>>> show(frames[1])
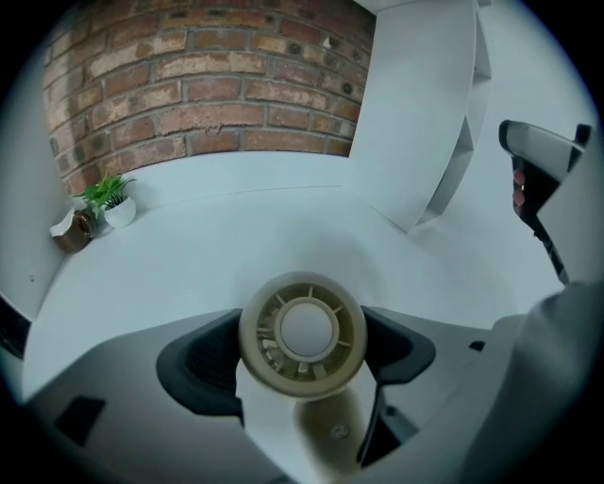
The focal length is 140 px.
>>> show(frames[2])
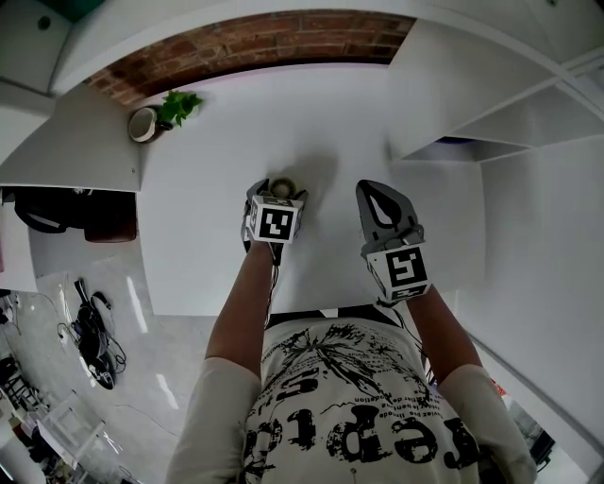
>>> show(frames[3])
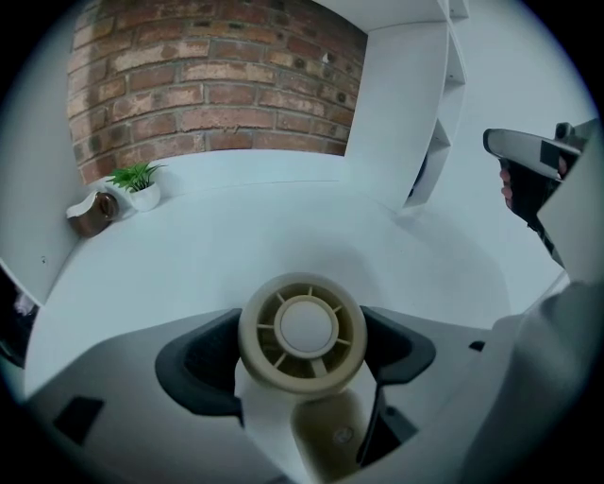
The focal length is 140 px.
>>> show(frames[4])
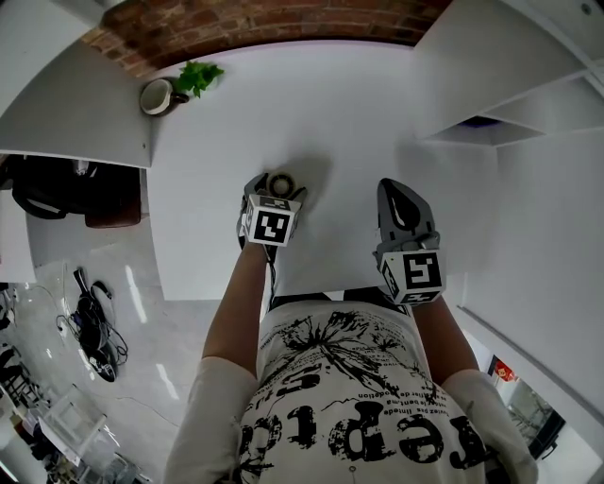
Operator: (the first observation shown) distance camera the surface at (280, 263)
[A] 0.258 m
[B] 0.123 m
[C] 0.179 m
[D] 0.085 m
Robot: C
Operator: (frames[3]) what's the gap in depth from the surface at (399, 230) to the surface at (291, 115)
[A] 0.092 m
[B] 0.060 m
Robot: B
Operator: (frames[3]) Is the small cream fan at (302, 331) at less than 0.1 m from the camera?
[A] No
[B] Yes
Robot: B
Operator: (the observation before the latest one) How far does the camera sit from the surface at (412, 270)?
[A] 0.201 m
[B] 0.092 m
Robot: A
